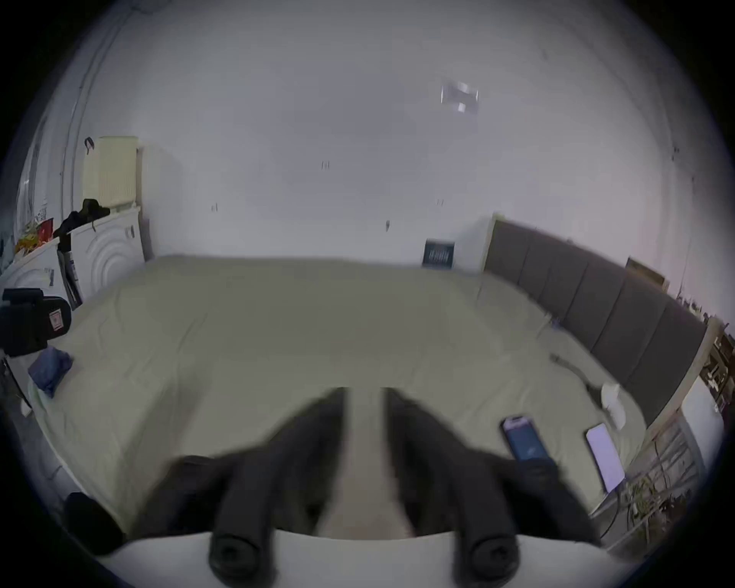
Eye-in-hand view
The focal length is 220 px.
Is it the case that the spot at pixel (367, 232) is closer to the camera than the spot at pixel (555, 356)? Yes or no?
No
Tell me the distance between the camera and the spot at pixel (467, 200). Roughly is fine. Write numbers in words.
One thousand thirty-nine millimetres
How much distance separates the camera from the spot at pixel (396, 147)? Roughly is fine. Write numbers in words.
Nine hundred eighteen millimetres
